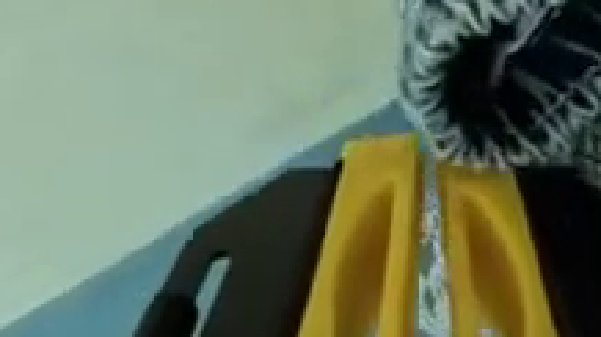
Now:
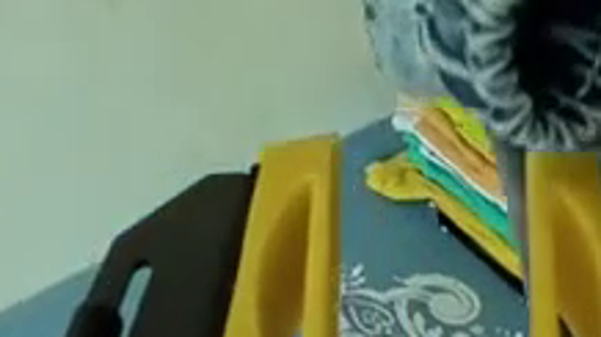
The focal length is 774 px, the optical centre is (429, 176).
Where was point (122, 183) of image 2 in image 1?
[214, 144]
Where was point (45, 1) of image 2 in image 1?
out of view
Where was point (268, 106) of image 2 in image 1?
[355, 54]
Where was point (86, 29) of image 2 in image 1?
out of view
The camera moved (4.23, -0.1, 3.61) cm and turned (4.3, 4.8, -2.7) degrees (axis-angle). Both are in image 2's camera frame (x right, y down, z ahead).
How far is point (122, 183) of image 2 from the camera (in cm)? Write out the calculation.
Match in image 1: (214, 144)
Lens distortion: too large to triangulate
Depth ~ 119.7 cm
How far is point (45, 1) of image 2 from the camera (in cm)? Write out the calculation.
Match in image 1: out of view, so can't triangulate
Depth ~ 97.1 cm
